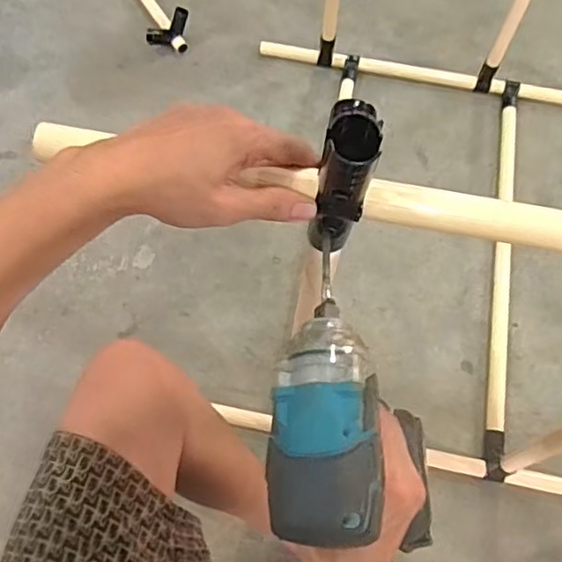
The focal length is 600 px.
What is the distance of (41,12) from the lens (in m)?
1.43

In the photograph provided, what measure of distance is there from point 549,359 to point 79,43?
1.20 m

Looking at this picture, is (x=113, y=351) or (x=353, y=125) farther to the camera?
(x=113, y=351)

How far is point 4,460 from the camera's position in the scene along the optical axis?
95.8 cm

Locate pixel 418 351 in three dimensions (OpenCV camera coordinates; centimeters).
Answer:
(24.6, 12.8, 107.4)

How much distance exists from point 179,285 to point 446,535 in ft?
2.01

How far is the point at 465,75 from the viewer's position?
1.40m

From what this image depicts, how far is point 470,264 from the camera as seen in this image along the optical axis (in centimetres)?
113.8

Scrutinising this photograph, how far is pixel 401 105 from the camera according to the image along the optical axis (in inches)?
50.97

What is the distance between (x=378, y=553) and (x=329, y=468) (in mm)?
87

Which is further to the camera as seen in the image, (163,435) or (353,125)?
(163,435)

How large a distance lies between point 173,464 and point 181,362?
0.46 meters

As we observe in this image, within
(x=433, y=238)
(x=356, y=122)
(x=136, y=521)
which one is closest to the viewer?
(x=356, y=122)

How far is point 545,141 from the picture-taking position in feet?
4.17

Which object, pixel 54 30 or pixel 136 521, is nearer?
pixel 136 521

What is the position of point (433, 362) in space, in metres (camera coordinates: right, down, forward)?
(0.271, 0.148, 1.066)

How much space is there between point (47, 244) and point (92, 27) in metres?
1.25

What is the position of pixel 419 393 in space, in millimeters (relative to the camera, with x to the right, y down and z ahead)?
(241, 199, 1044)

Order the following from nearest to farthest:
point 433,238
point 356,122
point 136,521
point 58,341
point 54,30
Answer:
1. point 356,122
2. point 136,521
3. point 58,341
4. point 433,238
5. point 54,30

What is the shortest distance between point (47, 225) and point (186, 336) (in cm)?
75.0

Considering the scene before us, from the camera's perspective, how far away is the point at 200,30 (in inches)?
54.42

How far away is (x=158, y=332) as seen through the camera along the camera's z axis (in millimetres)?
1054

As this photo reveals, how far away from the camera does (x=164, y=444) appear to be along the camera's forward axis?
22.95 inches
